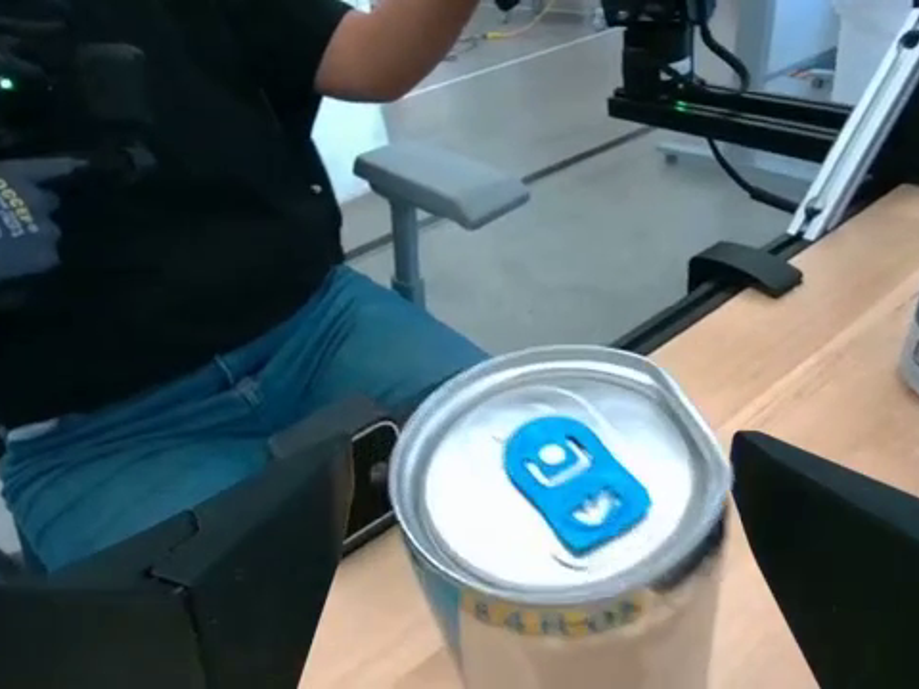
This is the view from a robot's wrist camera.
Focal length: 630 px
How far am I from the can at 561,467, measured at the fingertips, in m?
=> 0.014
